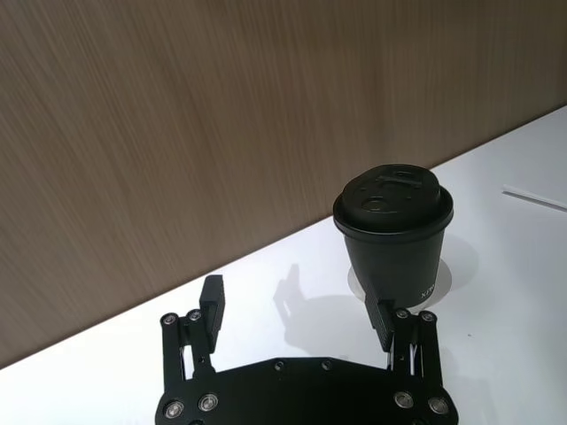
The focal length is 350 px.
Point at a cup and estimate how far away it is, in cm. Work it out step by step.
Position in the image: (392, 212)
Endpoints: (334, 218), (441, 245)
Size in the image = sqrt((441 - 334)**2 + (245 - 218)**2) = 110 px
True size ~ 8.3 cm
Distance from the camera = focal length * true size / size in the image = 350 * 8.3 / 110 = 26.4 cm
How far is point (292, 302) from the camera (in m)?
0.35
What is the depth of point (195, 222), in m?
0.38
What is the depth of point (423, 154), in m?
0.50
